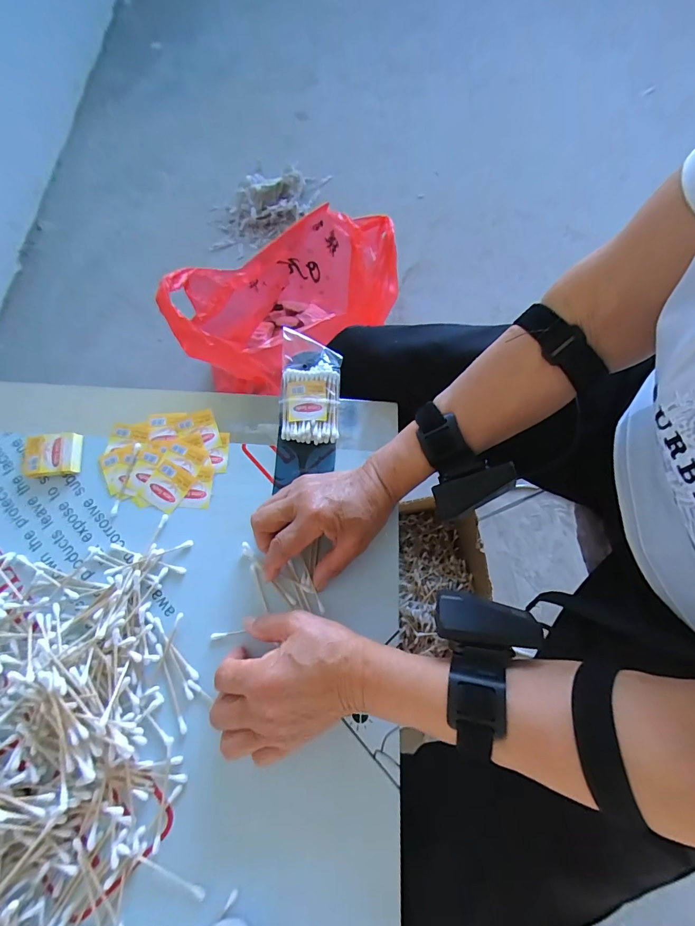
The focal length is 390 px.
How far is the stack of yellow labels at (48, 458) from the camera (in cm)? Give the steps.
Edges: (22, 455), (82, 455)
Real size ≈ 5.8 cm
Apparent size = 82 - 22 = 60 px
Distance = focal length * real size / apparent size = 390 * 5.8 / 60 = 37.7 cm
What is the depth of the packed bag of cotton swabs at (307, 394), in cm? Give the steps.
Edges: (311, 338), (307, 444)
Real size ≈ 11.3 cm
Apparent size = sqrt((311 - 307)^2 + (444 - 338)^2) = 106 px
Distance = focal length * real size / apparent size = 390 * 11.3 / 106 = 41.6 cm
